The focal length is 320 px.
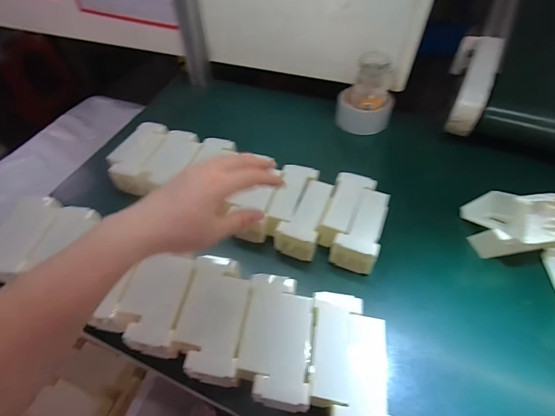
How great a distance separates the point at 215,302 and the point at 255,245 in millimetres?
125

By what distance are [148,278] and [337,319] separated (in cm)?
22.9

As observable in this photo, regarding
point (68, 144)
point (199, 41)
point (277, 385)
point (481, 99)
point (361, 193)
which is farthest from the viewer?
point (68, 144)

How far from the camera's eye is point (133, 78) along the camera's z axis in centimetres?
199.1

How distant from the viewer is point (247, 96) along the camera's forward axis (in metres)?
0.78

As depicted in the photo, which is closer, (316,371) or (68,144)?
(316,371)

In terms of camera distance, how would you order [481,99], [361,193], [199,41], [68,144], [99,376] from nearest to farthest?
[361,193]
[481,99]
[99,376]
[199,41]
[68,144]

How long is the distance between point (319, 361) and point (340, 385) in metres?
0.03

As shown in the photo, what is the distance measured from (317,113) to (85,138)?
671 millimetres

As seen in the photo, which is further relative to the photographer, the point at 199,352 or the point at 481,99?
the point at 481,99

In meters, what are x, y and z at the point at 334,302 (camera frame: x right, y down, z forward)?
(0.063, 0.105, 0.366)

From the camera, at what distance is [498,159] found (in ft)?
2.39

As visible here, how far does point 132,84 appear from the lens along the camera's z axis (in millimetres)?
2002

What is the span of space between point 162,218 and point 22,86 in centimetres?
212.6

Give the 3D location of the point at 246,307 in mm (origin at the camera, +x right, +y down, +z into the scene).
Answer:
(-36, 114, 365)

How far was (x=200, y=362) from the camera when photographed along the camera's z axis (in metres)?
0.33

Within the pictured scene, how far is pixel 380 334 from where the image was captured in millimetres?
345

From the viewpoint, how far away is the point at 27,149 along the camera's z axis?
2.768 ft

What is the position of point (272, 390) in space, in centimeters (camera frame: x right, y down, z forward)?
(-0.6, 17.6, 31.1)

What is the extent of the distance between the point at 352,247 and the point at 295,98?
0.46 meters

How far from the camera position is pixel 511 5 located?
66.5cm

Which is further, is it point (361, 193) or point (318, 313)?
point (361, 193)

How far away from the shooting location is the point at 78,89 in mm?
1864
